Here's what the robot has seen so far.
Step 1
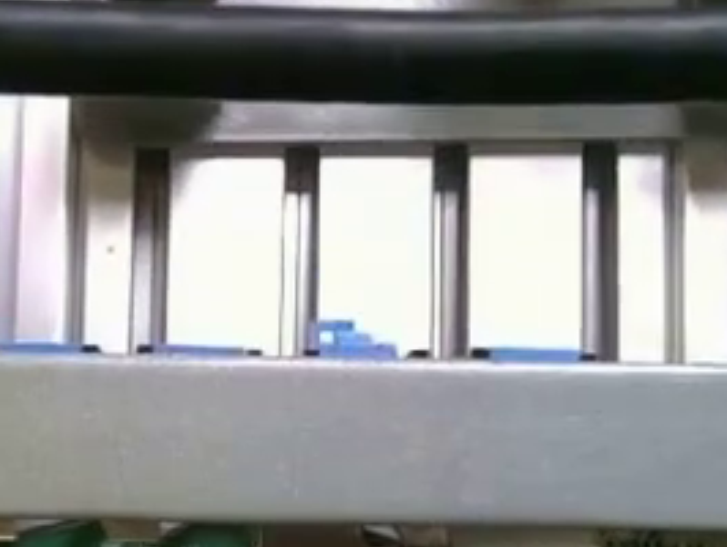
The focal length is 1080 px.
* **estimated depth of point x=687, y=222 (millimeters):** 300
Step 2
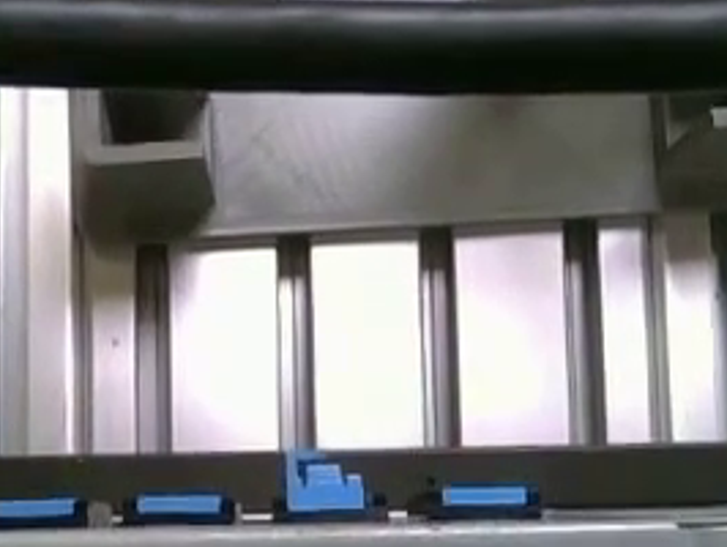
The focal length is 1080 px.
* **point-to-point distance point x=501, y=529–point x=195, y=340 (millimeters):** 184
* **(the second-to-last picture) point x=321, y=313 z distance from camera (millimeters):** 283
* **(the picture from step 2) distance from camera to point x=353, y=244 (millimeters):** 304
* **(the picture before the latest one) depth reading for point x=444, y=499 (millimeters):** 106
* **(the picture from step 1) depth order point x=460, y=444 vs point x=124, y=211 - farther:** point x=124, y=211
